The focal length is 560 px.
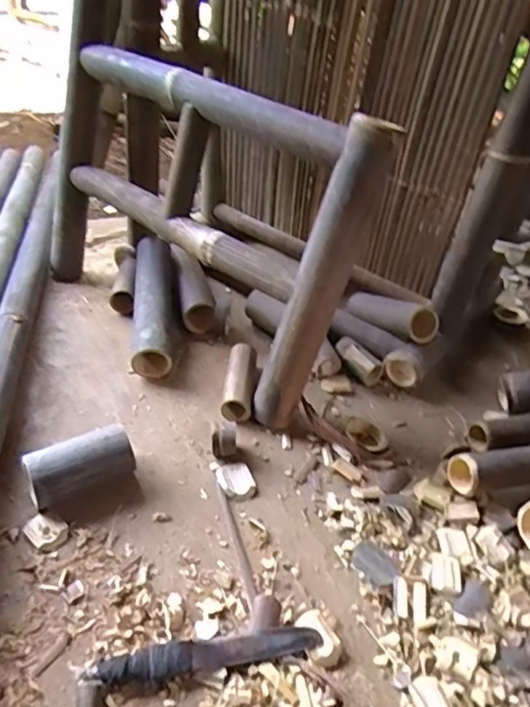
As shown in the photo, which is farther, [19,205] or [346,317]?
[19,205]

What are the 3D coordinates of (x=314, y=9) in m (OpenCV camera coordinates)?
(0.086, -0.596, 0.964)

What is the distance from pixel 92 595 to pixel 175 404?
350 millimetres

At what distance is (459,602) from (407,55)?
2.734ft

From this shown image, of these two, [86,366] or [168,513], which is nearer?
[168,513]

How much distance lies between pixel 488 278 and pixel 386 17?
555 mm

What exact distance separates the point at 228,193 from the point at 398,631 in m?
0.987

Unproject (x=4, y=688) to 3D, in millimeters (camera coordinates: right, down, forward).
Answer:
(-282, 363, 603)

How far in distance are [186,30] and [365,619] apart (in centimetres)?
104.8

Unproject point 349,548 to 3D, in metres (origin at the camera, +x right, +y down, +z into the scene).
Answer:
(0.119, 0.275, 0.784)

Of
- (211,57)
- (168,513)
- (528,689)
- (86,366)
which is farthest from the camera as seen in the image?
(211,57)

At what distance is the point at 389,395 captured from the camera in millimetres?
1040

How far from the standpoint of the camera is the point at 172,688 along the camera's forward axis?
0.625m

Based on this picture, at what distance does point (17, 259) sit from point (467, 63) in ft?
3.050

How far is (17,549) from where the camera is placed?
2.374 ft

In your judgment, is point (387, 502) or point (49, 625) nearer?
point (49, 625)

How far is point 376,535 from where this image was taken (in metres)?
0.802

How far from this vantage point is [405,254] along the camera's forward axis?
42.85 inches

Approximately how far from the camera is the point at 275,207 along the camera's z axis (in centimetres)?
123.1

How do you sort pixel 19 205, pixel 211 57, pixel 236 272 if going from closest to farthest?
pixel 236 272
pixel 211 57
pixel 19 205

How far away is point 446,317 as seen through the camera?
3.460 feet

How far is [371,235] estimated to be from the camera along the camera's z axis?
3.611 feet

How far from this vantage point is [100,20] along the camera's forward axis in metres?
1.036
